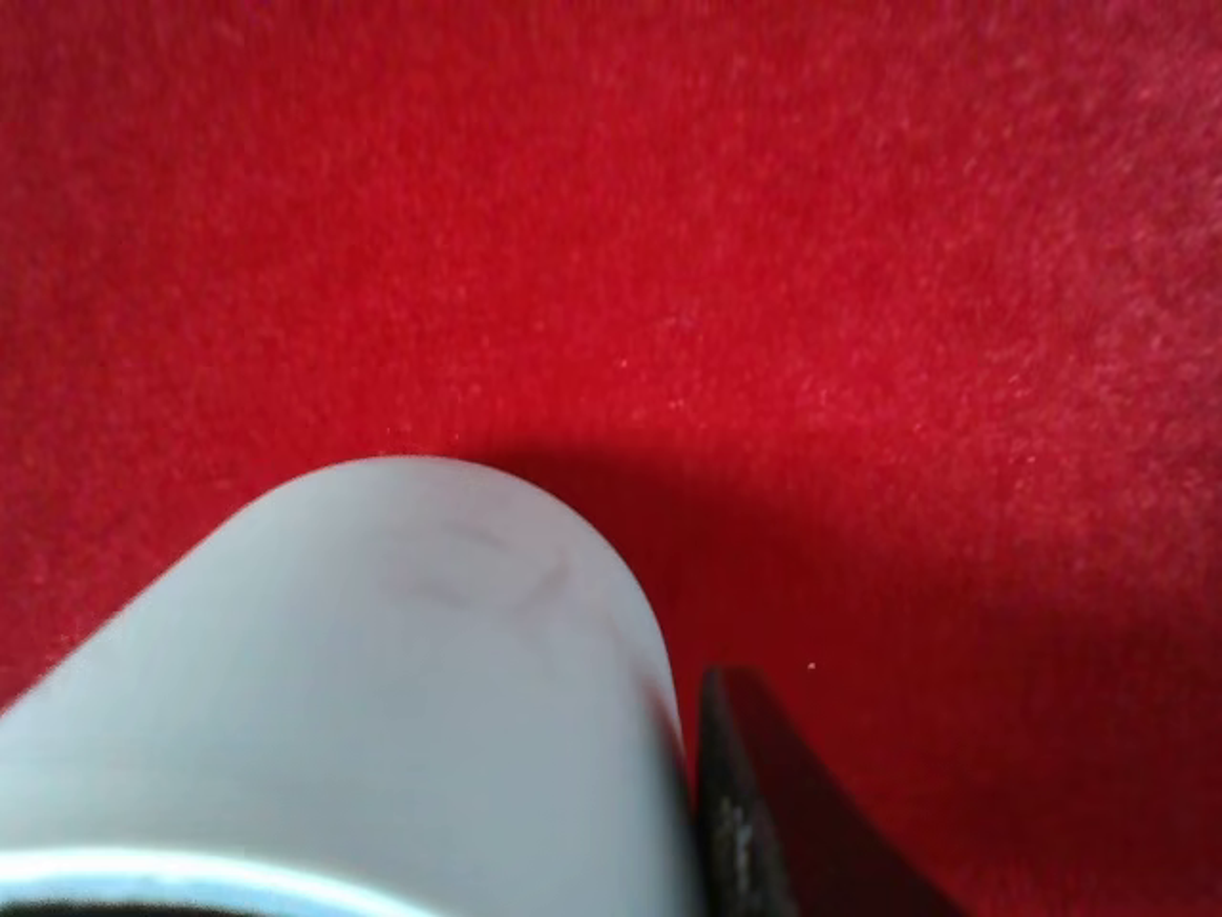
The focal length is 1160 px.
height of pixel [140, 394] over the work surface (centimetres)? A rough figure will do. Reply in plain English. Its height is 0 cm.
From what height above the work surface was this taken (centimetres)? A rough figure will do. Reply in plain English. It's 18 cm up.
